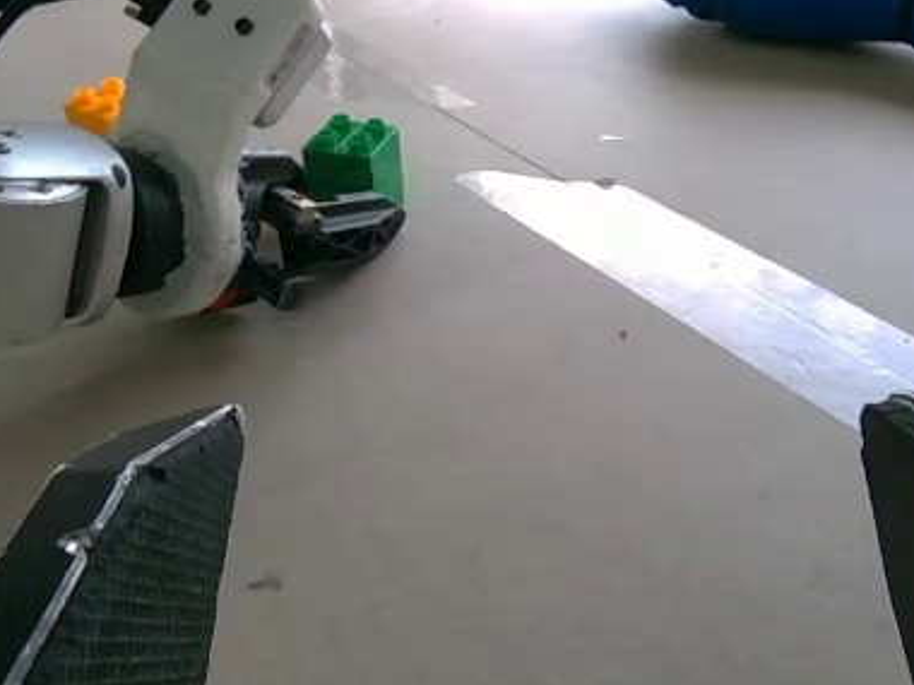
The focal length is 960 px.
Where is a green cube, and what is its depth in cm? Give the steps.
Position in the image: (352, 157)
Opposite edges: (303, 154), (399, 162)
Span in the image = sqrt((399 - 303)^2 + (162 - 154)^2) = 96 px
Physical span: about 4.0 cm
Depth = focal length * physical span / span in the image = 960 * 4.0 / 96 = 40.0 cm
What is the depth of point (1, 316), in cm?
26.0
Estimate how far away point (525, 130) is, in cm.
47.9
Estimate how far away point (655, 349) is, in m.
0.328
